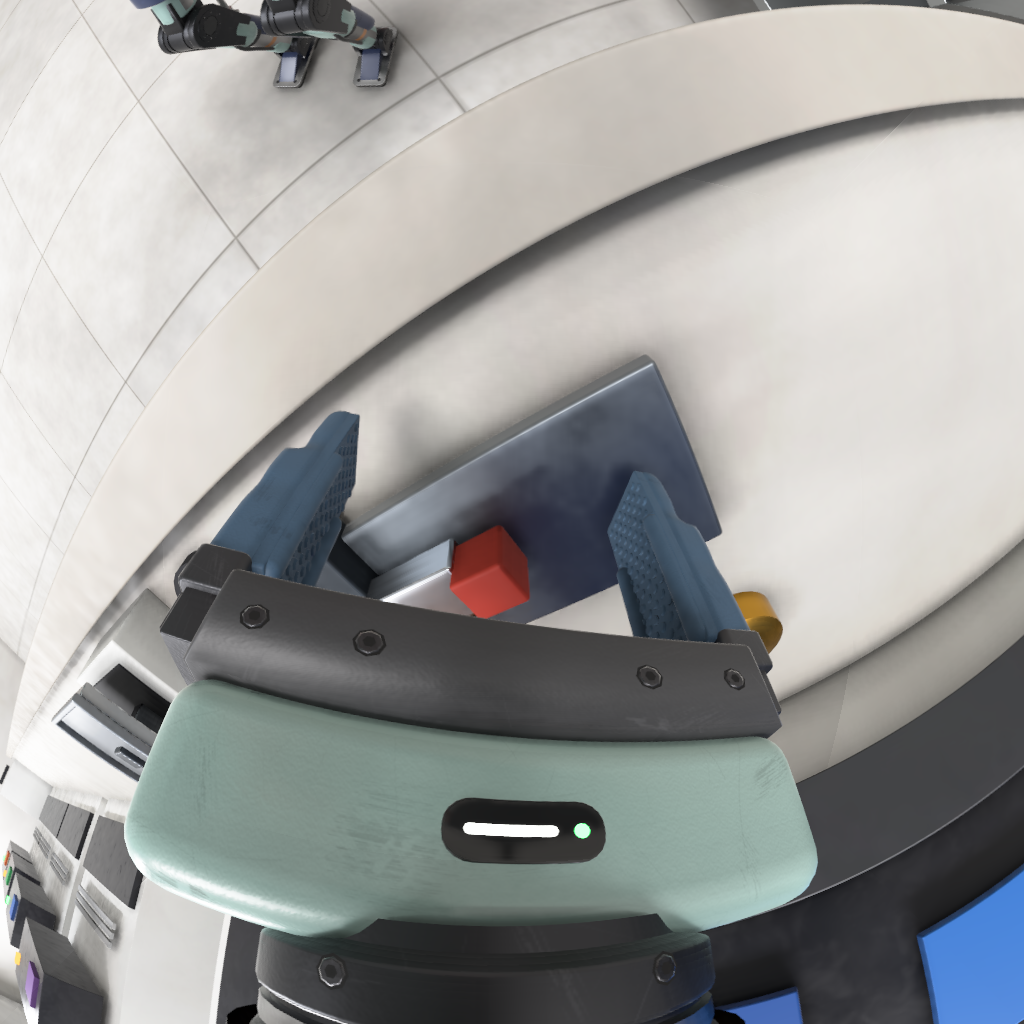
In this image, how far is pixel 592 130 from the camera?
0.326ft

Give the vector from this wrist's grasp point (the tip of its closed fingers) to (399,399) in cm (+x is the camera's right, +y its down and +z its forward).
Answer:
(-4.1, -3.5, 2.9)

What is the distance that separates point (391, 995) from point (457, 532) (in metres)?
0.184

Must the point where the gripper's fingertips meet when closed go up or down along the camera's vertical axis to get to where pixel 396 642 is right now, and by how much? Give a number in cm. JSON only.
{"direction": "down", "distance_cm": 3.1}

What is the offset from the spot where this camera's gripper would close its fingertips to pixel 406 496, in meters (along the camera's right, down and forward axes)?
(-0.039, 0.006, 0.039)

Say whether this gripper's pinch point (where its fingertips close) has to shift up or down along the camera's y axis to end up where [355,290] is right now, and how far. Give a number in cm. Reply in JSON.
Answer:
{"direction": "up", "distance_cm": 6.0}

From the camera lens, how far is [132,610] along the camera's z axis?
0.228m

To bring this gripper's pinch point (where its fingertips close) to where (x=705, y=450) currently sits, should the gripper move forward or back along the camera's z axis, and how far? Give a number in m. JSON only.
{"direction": "forward", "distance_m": 0.045}

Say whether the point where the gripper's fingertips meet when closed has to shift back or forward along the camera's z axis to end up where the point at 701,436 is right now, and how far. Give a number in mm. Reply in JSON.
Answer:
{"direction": "forward", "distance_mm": 41}

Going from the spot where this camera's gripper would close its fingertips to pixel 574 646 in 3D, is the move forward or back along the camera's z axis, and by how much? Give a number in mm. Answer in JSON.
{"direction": "back", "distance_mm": 85}

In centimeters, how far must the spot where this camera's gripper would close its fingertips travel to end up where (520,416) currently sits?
4.6

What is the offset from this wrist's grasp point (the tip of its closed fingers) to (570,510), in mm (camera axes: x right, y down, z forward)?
(33, 12, 43)

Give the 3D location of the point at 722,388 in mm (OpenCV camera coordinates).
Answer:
(95, -56, 180)

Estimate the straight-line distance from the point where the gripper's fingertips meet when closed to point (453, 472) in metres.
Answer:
0.036

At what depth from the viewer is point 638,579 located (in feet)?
0.436

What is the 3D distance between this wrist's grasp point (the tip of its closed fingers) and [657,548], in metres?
0.062

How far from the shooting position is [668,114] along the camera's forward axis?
0.094m

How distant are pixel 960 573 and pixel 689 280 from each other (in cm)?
40.5

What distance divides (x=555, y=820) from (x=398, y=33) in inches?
47.47

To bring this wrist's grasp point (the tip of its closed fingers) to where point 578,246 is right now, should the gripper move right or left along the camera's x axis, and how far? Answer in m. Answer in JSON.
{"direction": "right", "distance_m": 0.032}
